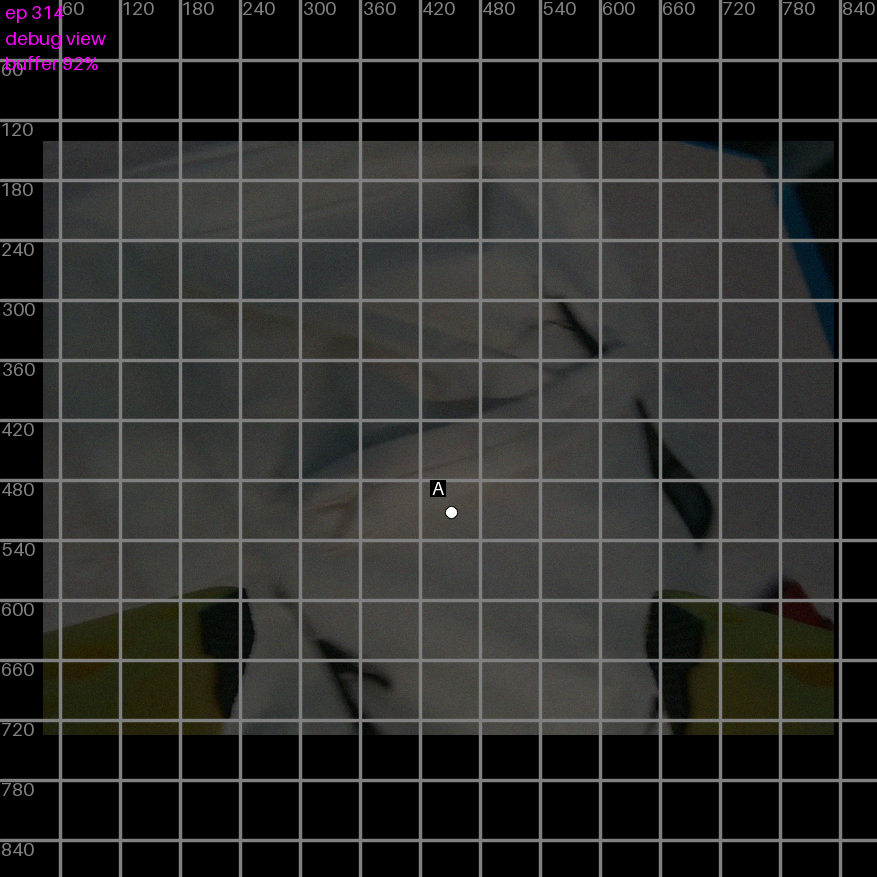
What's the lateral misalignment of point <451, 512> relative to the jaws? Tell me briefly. Roughly 0.3 centimeters to the right for point <451, 512>.
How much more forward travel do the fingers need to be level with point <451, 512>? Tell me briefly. About 15.1 centimeters, forward only.
